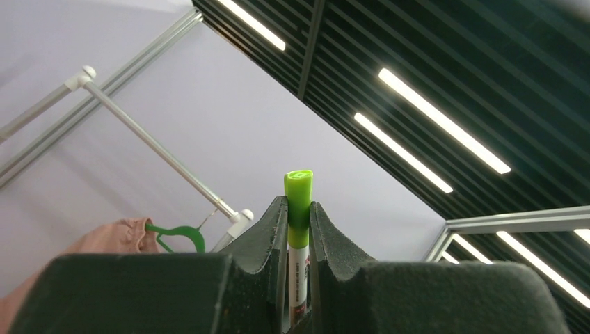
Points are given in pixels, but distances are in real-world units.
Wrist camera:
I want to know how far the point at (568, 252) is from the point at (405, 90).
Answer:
~185 cm
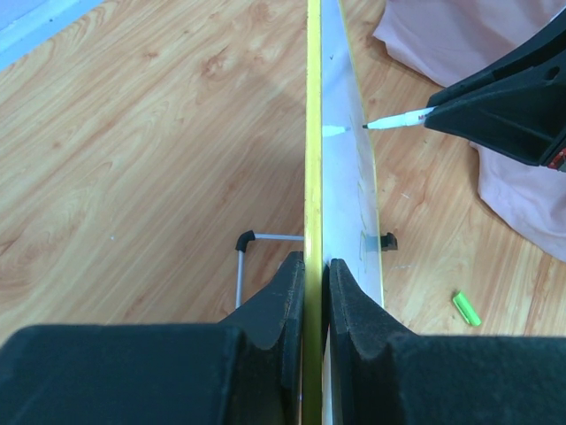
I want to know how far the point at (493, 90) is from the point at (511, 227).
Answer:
~31 cm
